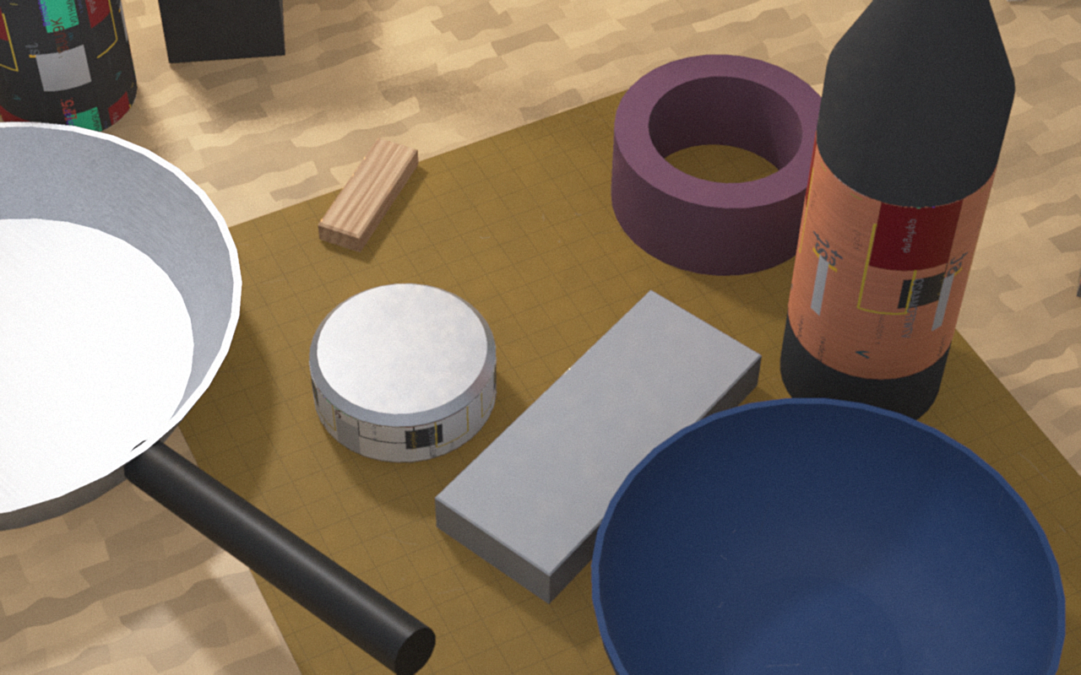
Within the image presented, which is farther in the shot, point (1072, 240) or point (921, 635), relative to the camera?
point (1072, 240)

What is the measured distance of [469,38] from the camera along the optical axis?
1.10 m

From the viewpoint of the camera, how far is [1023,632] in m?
0.82

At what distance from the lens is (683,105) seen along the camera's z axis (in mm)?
1019

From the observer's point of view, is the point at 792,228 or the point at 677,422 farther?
the point at 792,228

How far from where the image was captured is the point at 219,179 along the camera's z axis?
3.374ft

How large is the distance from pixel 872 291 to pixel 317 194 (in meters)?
0.31

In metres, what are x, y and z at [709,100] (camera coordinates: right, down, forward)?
(0.086, -0.121, 1.023)

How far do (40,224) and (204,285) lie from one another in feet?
0.35

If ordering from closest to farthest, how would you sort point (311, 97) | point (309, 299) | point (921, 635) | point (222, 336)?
point (921, 635) < point (222, 336) < point (309, 299) < point (311, 97)

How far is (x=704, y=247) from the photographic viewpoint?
97.3cm

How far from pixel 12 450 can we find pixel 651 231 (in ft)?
1.05

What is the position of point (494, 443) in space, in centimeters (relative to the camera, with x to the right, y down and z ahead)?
(-2.0, 4.7, 89.0)

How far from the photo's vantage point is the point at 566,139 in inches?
41.29

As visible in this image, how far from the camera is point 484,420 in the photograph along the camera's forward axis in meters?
0.92

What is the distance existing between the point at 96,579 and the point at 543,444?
20.3cm

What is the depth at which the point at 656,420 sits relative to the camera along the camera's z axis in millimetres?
899
